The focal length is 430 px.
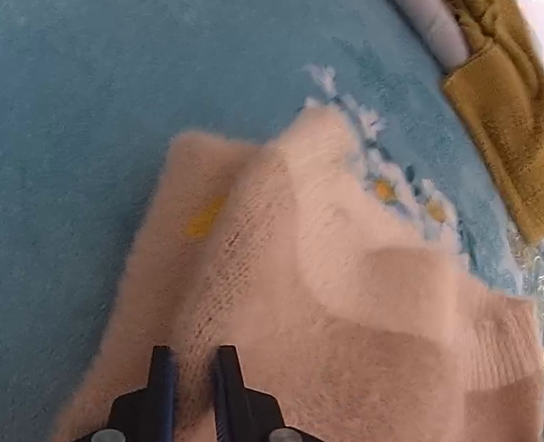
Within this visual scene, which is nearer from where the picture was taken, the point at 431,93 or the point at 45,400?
the point at 45,400

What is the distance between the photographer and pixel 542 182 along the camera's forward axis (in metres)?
0.501

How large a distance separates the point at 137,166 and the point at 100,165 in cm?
2.0

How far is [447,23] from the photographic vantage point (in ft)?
1.501

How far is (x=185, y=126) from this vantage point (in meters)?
0.239

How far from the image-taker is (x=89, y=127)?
0.202 meters

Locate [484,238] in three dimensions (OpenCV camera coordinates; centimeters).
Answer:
(23.9, 1.6, 43.3)

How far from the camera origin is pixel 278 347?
162 mm

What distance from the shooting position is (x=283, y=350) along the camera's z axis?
0.164 metres

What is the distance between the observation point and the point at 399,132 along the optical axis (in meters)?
0.377

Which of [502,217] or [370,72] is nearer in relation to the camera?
[370,72]

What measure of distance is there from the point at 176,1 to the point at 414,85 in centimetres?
27.5

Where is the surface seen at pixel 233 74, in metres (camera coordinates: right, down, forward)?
(-0.023, -0.098, 0.274)

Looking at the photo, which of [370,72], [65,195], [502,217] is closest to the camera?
[65,195]

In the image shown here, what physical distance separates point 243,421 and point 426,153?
0.366 metres

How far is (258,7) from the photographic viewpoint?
31.5cm

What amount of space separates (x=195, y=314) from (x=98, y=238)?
0.085m
